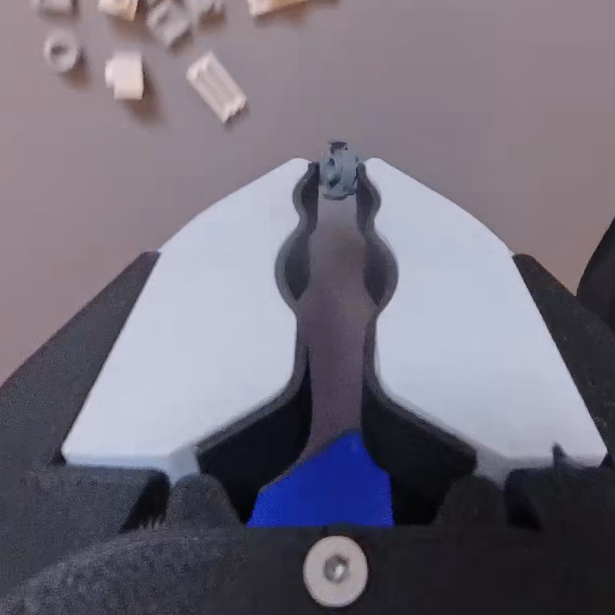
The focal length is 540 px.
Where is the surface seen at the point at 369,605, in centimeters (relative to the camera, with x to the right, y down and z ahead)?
(0.6, 2.5, 5.4)

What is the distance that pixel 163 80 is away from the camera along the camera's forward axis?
138 millimetres

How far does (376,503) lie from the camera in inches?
8.51

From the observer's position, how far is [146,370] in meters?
0.078

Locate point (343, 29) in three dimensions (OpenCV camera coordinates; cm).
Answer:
(1.1, -8.1, 14.2)

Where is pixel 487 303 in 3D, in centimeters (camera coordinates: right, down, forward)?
(2.9, -0.1, 8.5)

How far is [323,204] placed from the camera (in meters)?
0.177

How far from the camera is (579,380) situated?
0.243 feet

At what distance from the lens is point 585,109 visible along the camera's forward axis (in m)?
0.185

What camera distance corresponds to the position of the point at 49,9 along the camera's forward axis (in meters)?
0.121

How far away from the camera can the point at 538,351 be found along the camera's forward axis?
0.078 metres

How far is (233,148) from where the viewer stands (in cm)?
15.6
